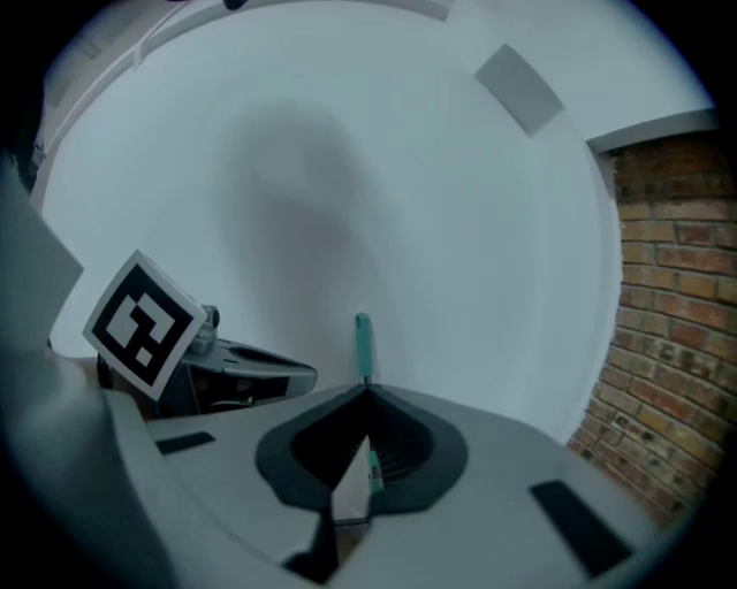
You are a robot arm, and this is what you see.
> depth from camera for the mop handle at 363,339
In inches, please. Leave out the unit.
10.3
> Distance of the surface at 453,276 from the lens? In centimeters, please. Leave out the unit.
29.3
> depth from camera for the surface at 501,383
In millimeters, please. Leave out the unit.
370
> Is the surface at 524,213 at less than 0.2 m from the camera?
no
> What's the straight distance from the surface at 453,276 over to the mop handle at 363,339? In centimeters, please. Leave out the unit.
19.1
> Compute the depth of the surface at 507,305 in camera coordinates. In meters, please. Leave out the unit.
0.331
